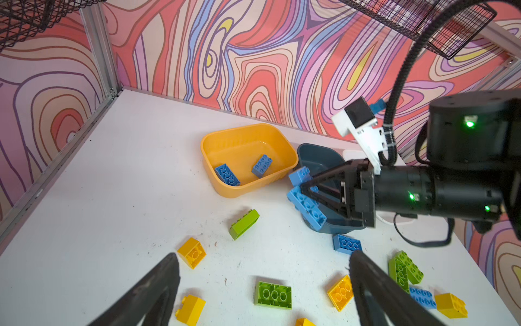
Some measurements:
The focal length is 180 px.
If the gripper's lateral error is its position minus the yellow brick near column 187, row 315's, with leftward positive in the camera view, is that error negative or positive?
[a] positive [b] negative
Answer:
[b] negative
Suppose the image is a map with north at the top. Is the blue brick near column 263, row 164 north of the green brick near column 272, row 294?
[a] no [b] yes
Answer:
[b] yes
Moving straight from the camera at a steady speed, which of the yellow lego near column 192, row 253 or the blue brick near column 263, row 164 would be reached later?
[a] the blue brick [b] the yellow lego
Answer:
[a] the blue brick
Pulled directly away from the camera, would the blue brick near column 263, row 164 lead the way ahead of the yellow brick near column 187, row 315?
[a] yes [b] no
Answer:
[a] yes
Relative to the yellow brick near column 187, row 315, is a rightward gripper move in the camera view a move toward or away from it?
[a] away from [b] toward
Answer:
[a] away from
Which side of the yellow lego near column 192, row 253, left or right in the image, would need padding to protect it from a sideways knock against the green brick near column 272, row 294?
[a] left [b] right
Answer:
[b] right
